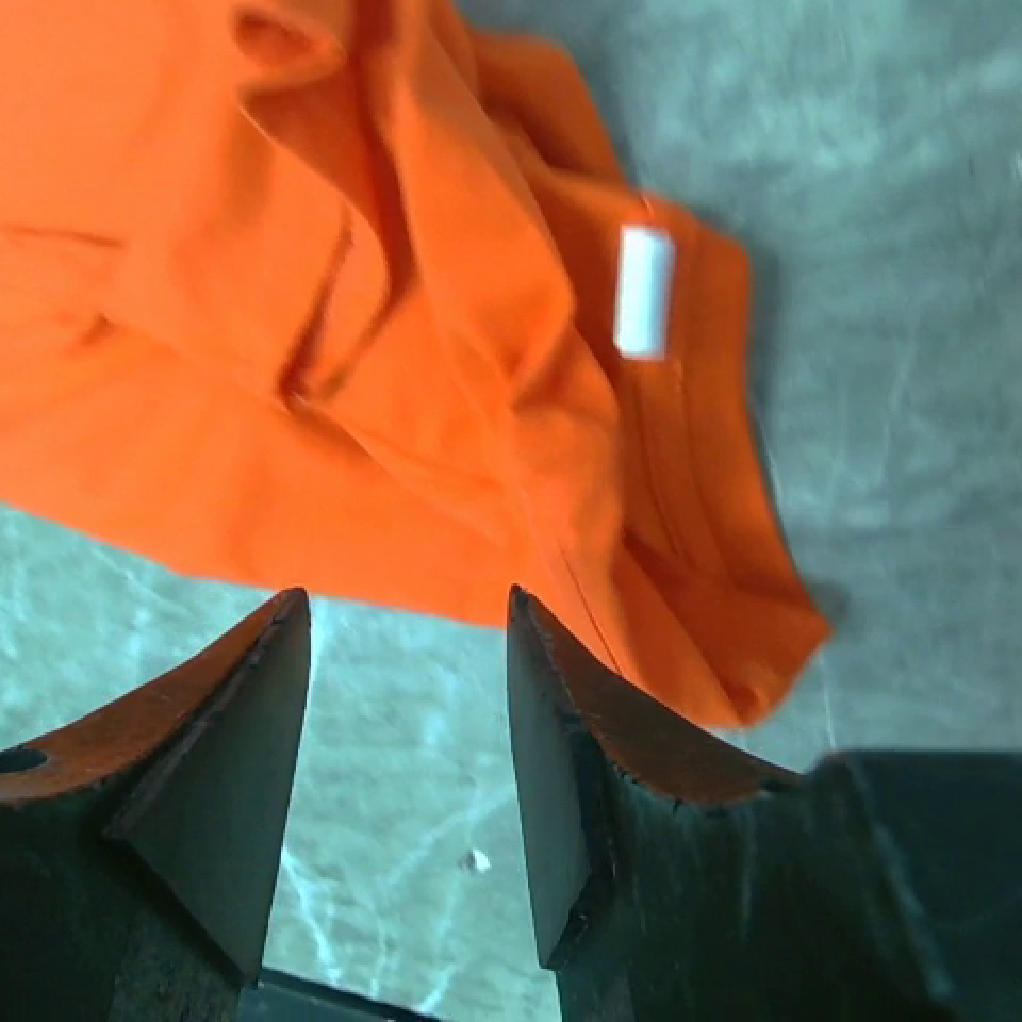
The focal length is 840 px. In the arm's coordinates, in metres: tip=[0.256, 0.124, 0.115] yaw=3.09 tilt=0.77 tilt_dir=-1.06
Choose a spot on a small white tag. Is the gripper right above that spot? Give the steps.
Small white tag: at (646, 250)
Where the gripper would land: (529, 531)
Gap right in the picture ≈ 0.024 m
Gap up in the picture ≈ 0.063 m
Picture right, in the arm's axes = (cos(yaw), sin(yaw)) = (cos(3.09), sin(3.09)) = (-0.999, 0.052)
Picture up, in the arm's axes = (-sin(yaw), cos(yaw)) = (-0.052, -0.999)
Move = gap right × picture right + gap up × picture up = 0.024 × (-0.999, 0.052) + 0.063 × (-0.052, -0.999) = (-0.027, -0.062) m
Target = tip + move = (0.256, 0.124) + (-0.027, -0.062) = (0.229, 0.062) m
Length of the move = √((-0.027)² + (-0.062)²) = 0.068 m
Lined up (within 0.02 m)? 0.068 ≥ 0.02, so no
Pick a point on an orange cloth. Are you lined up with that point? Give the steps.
Orange cloth: at (226, 286)
Where the gripper would land: (529, 531)
Gap right in the picture ≈ -0.096 m
Gap up in the picture ≈ 0.057 m
Picture right, in the arm's axes = (cos(yaw), sin(yaw)) = (cos(3.09), sin(3.09)) = (-0.999, 0.052)
Picture up, in the arm's axes = (-sin(yaw), cos(yaw)) = (-0.052, -0.999)
Move = gap right × picture right + gap up × picture up = -0.096 × (-0.999, 0.052) + 0.057 × (-0.052, -0.999) = (0.093, -0.062) m
Target = tip + move = (0.256, 0.124) + (0.093, -0.062) = (0.349, 0.062) m
Length of the move = √(0.093² + (-0.062)²) = 0.112 m
Lined up (within 0.02 m)? 0.112 ≥ 0.02, so no
